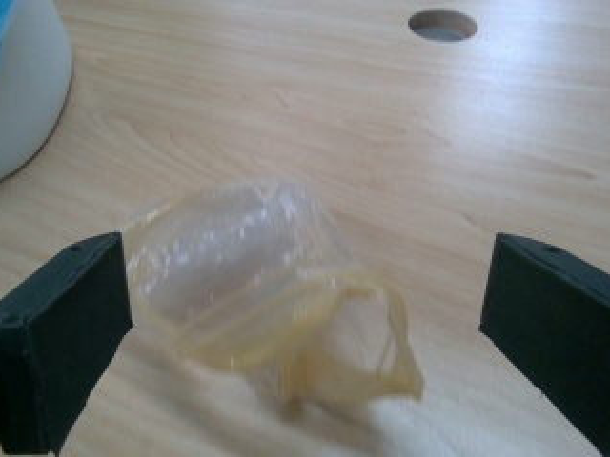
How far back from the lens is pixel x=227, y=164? around 23.1 centimeters
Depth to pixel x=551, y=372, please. around 7.6 centimeters
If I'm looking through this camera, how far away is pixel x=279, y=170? around 22.8 centimeters
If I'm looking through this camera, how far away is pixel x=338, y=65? around 28.9 centimeters
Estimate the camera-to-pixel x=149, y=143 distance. around 24.2 centimeters
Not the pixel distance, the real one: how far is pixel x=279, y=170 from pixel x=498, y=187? around 11.4 centimeters
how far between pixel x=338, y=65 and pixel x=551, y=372 around 25.5 centimeters
